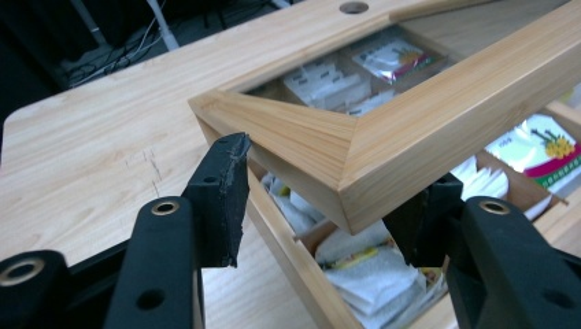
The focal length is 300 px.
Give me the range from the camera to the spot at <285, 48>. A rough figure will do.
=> 44cm.
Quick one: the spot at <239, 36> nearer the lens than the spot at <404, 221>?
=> No.
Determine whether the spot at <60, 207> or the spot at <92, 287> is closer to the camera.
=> The spot at <92, 287>.
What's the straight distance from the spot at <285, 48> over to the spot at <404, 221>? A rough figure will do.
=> 40cm.
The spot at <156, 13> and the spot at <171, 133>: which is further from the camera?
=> The spot at <156, 13>.
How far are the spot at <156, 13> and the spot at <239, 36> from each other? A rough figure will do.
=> 158cm.
